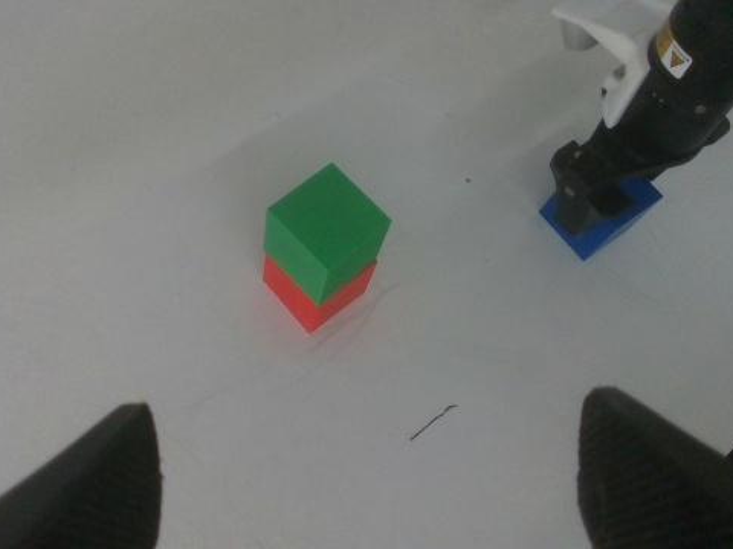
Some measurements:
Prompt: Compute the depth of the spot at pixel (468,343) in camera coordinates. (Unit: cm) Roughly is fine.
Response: About 48 cm.

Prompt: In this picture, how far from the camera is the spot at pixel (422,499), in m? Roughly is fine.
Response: About 0.42 m.

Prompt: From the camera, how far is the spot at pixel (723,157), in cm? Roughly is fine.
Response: 60 cm from the camera.

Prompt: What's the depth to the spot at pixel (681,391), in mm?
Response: Around 485 mm.

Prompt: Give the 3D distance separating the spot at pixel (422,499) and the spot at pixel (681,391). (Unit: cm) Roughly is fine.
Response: It's about 20 cm.

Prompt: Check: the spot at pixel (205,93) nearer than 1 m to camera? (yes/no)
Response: Yes

